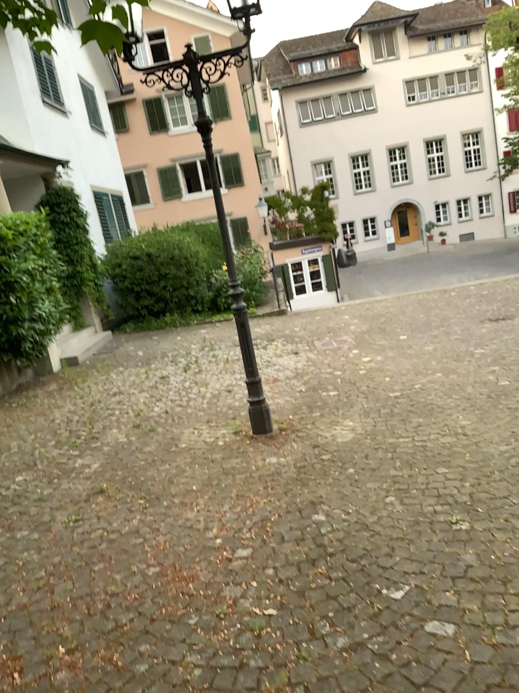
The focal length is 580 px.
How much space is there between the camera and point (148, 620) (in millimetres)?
2553

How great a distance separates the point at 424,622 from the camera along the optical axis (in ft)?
7.28

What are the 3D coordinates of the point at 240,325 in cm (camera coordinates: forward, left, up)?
(463, 16, 16)

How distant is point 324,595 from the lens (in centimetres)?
251

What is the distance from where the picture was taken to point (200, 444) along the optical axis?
16.2 ft

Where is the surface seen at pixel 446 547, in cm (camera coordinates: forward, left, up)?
(272, -87, -95)

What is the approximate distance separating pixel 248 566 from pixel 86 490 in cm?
187

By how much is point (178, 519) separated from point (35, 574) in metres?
0.84

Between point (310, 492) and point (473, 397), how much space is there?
83.3 inches

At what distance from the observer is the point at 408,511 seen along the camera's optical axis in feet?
10.3

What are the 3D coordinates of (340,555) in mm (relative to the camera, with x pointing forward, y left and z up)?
(2814, -389, -1021)

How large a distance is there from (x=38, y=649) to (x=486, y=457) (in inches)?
110

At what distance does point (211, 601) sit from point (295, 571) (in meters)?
0.42

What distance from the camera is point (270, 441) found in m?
4.70

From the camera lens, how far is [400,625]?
2.23 m

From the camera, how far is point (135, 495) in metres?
4.03

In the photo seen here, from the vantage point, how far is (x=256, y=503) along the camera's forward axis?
3.57 m
